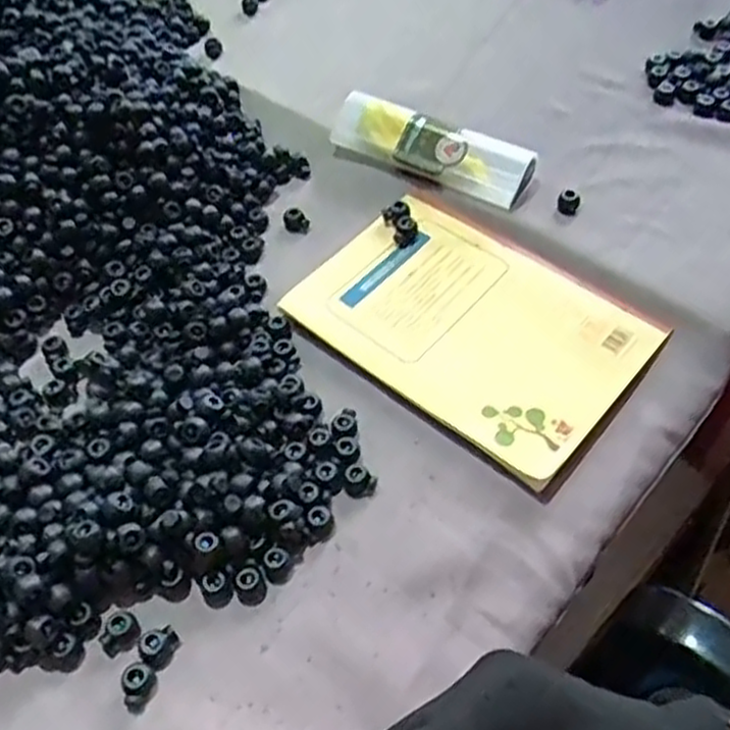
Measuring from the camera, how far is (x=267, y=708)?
37.4 centimetres

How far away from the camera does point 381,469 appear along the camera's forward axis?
1.473ft

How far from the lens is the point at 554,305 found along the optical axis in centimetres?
50.3

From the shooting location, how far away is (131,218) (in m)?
0.547

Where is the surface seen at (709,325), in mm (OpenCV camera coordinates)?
(212, -24, 480)

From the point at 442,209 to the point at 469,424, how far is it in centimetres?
18.8

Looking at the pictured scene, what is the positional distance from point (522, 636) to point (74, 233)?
0.387 meters

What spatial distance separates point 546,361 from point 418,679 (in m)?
0.202

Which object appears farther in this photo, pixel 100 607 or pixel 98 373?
pixel 98 373

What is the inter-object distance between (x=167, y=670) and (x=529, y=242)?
34.6 centimetres

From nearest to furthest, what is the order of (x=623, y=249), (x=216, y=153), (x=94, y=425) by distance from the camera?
(x=94, y=425) < (x=623, y=249) < (x=216, y=153)

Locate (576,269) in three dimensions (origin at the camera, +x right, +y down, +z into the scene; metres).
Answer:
(0.140, -0.063, 0.517)

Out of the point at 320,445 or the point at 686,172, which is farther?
the point at 686,172

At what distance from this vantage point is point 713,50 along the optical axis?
25.53 inches

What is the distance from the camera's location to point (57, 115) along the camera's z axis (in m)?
0.551

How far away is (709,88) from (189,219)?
16.32 inches

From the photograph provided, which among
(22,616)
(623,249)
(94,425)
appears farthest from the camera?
(623,249)

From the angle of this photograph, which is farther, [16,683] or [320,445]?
[320,445]

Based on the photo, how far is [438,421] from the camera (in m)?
0.461

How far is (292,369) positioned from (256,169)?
18.7 cm

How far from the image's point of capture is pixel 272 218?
22.99 inches

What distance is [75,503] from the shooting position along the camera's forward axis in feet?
1.366

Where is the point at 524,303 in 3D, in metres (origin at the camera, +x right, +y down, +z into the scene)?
(0.103, -0.040, 0.502)
